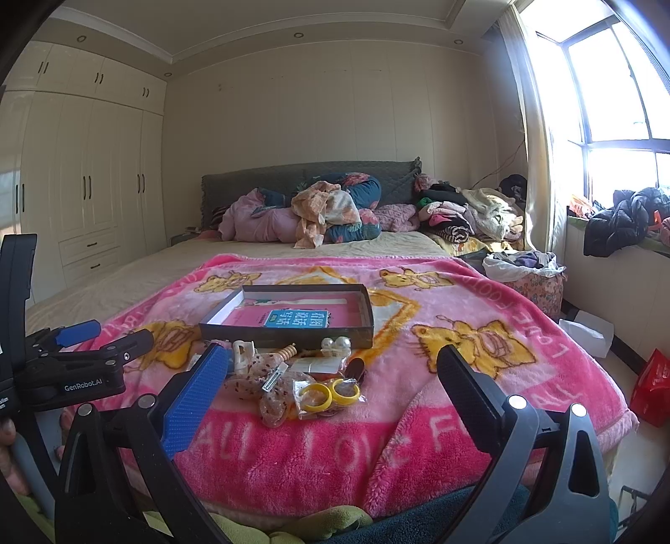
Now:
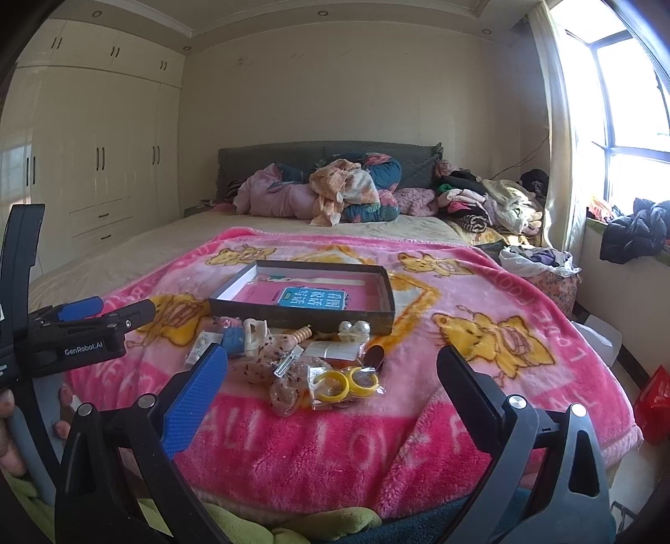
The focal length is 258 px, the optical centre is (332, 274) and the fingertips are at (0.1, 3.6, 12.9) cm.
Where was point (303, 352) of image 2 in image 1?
[289, 368]
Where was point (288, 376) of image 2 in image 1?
[275, 391]
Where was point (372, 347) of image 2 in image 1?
[352, 360]
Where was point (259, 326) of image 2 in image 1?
[247, 347]
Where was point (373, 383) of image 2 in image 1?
[355, 392]
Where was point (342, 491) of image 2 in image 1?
[331, 492]
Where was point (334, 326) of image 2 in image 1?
[317, 343]
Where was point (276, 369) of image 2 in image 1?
[264, 384]
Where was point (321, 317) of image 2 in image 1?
[305, 335]
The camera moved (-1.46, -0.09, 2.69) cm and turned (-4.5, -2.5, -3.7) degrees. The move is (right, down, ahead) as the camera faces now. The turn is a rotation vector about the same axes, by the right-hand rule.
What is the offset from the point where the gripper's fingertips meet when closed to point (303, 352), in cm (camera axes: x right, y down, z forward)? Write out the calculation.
Same point in image 1: (289, 368)
Lens distortion: small
With the camera's turn undone = (289, 368) rotated by (4.5, 2.5, 3.7) degrees = (296, 343)
Disparity in y = 343 − 352 = -9 px, too small to triangulate
Depth ≈ 32.5 cm
Right of the camera ≈ -3.7 cm
Down from the camera ≈ 10.2 cm
From the fingertips = (right, down, depth) − fingertips = (-3.7, 10.2, 32.5) − (0.1, 3.6, 12.9) = (-3.8, 6.6, 19.6) cm
Between the fingers? no
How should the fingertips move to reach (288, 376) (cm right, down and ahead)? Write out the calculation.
Same point in image 1: (275, 391)
Lens distortion: too large to triangulate
Depth ≈ 27.0 cm
Right of the camera ≈ -4.9 cm
Down from the camera ≈ 11.4 cm
From the fingertips = (right, down, depth) − fingertips = (-4.9, 11.4, 27.0) − (0.1, 3.6, 12.9) = (-5.0, 7.8, 14.1) cm
Between the fingers? no
